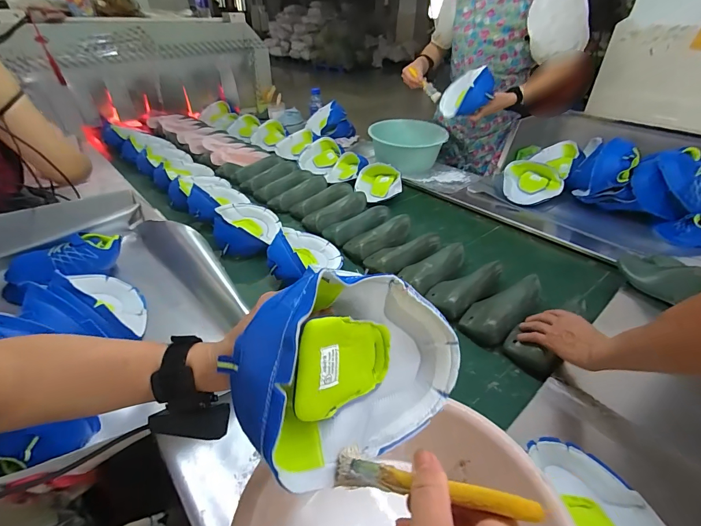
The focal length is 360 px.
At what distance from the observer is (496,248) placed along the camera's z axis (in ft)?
3.34

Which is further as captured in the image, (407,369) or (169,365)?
(407,369)

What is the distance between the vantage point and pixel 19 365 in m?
0.30

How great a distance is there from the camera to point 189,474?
1.529ft

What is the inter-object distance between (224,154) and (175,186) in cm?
30.1

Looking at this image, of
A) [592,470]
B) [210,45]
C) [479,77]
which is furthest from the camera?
[210,45]

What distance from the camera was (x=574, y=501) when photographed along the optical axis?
1.445 ft

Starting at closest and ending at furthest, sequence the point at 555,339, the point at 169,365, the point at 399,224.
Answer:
1. the point at 169,365
2. the point at 555,339
3. the point at 399,224

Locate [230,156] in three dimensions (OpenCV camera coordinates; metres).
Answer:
(-0.477, -0.426, 1.419)

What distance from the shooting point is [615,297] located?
0.81m

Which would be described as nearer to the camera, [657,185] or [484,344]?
[484,344]

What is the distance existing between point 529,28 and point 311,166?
896 millimetres

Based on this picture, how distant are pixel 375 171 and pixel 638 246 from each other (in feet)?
2.81

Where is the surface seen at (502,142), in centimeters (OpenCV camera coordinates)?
(60.4, -47.9, 141.2)

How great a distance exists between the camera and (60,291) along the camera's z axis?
0.58 m

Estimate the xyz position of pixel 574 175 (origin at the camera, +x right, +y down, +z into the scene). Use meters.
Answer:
(0.744, -0.291, 1.182)

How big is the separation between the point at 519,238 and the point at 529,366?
0.51 metres

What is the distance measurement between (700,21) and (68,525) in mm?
2078

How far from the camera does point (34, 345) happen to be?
1.019ft

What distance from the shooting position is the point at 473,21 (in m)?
1.24

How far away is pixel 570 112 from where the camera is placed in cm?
142.8

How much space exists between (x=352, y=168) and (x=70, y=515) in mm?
1226

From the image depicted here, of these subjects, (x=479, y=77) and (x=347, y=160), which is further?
(x=347, y=160)
